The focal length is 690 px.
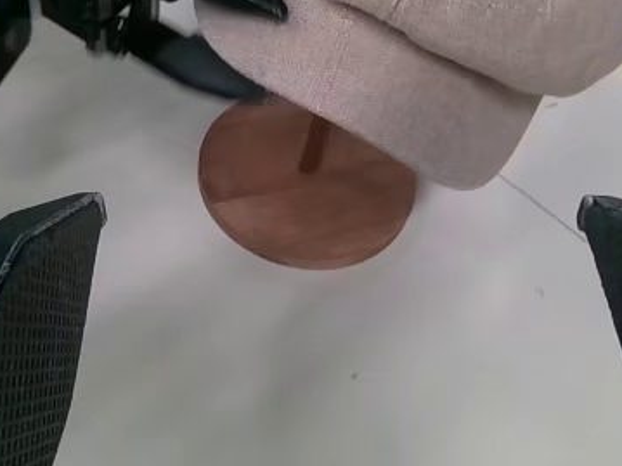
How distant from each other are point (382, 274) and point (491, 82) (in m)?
0.174

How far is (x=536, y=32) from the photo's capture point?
0.226 m

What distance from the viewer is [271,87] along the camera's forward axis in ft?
0.813

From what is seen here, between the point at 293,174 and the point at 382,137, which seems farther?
the point at 293,174

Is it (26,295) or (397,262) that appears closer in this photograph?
(26,295)

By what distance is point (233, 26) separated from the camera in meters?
0.248

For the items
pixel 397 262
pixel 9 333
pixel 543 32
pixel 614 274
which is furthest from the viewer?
pixel 397 262

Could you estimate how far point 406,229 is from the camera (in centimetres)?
42.8

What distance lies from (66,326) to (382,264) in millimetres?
332

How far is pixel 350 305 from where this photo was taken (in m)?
0.388

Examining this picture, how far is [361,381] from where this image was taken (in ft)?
1.180

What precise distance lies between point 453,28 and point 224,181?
214 millimetres

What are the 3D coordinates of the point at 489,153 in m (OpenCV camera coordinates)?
(0.068, -0.031, 0.270)

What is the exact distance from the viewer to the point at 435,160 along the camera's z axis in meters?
0.258

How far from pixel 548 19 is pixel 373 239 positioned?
0.200m

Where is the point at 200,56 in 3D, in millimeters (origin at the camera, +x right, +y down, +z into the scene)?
(-47, -74, 280)

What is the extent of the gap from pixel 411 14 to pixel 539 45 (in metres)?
0.046

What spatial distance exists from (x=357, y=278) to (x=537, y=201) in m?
0.143

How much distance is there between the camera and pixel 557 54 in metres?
0.233

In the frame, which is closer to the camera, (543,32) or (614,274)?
(614,274)

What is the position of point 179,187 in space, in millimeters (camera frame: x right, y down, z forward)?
(-80, -28, 412)

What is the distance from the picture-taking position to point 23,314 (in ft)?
0.234

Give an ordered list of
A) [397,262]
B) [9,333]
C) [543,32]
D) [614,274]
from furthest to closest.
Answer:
[397,262] → [543,32] → [614,274] → [9,333]
